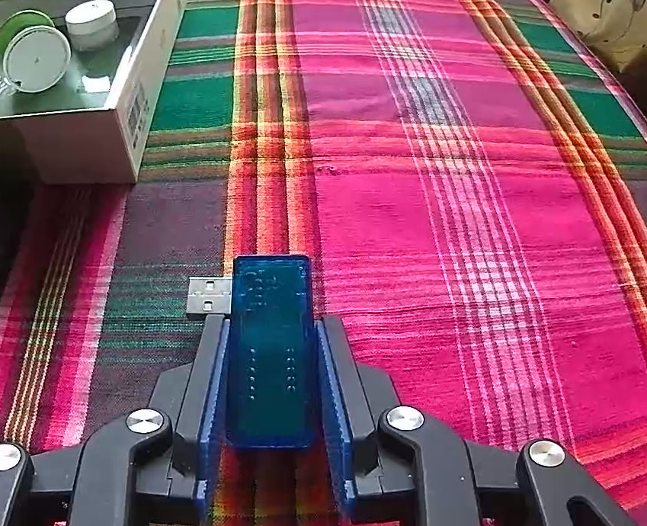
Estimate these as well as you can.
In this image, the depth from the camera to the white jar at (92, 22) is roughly 192mm.
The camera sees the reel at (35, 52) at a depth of 171mm.
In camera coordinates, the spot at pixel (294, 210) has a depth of 159mm.
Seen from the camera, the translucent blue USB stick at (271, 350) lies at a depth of 115mm.
